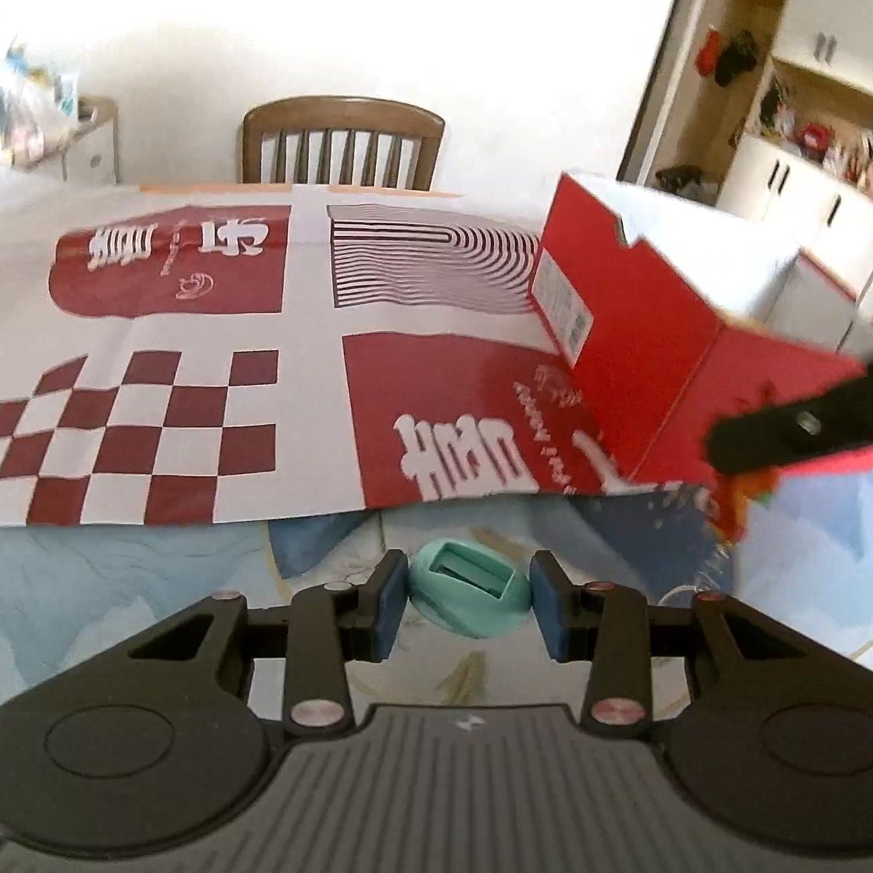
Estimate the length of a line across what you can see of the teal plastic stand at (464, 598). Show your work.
Physical size ≈ 2.6 cm
Opposite edges: (450, 630), (487, 546)
Size in pixels = sqrt((487 - 450)^2 + (630 - 546)^2) = 92 px
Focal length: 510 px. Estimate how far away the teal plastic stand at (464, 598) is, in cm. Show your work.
Depth = focal length * physical size / size in pixels = 510 * 2.6 / 92 = 14.4 cm
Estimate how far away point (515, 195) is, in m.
1.25
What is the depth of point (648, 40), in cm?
97.4
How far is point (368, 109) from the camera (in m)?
0.95
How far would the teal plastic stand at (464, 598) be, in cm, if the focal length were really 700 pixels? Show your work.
Depth = focal length * physical size / size in pixels = 700 * 2.6 / 92 = 19.8 cm
